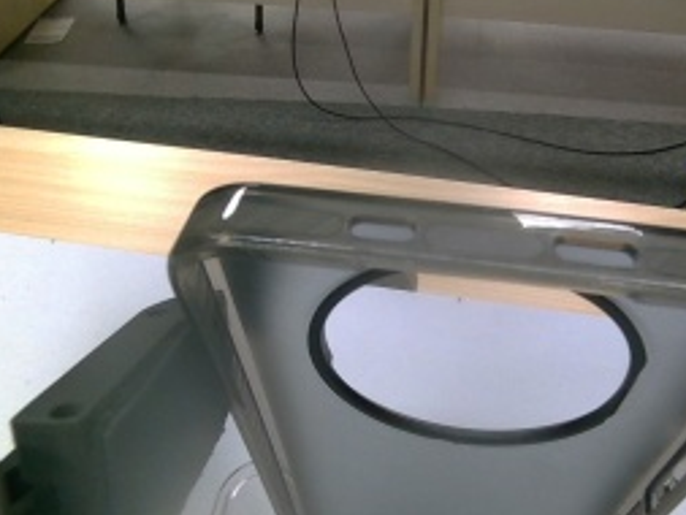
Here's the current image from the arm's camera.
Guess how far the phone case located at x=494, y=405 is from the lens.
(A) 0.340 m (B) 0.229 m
(B) 0.229 m
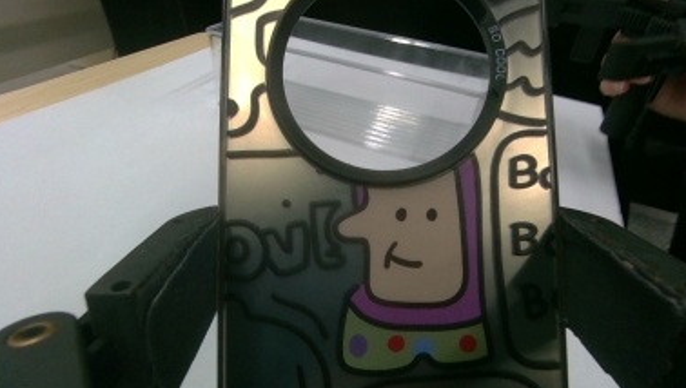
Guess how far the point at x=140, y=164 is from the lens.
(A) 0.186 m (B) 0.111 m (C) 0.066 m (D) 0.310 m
(D) 0.310 m
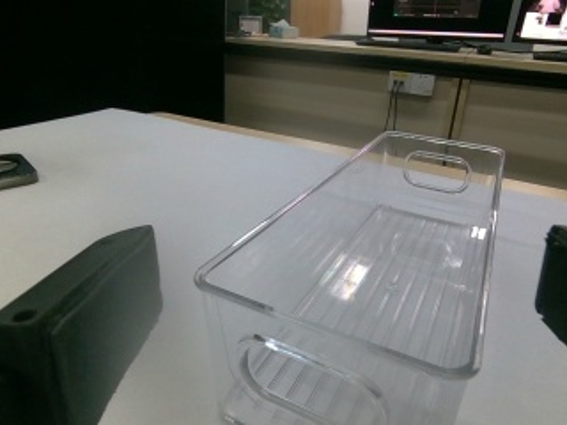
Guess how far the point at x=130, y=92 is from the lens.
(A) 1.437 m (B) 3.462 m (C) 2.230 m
(A) 1.437 m
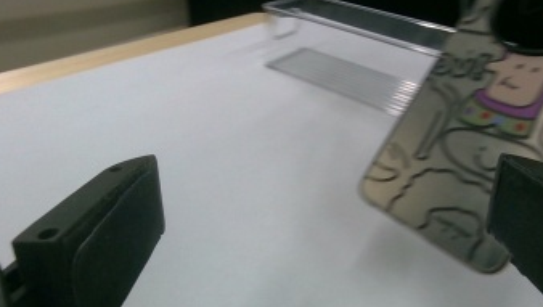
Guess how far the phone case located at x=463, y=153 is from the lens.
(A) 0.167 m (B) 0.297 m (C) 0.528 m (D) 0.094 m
(A) 0.167 m
